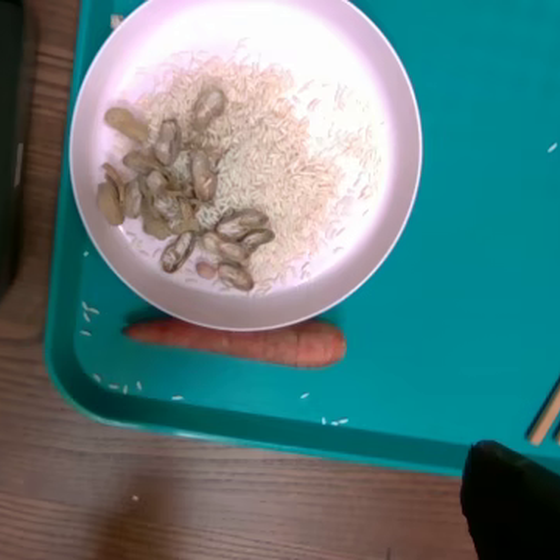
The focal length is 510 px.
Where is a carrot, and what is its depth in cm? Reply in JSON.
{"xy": [307, 344], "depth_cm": 28.9}
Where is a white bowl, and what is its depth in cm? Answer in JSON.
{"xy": [313, 36], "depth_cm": 26.7}
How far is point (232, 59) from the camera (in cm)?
26.9
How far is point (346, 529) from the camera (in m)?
0.349
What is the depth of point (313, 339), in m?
0.289
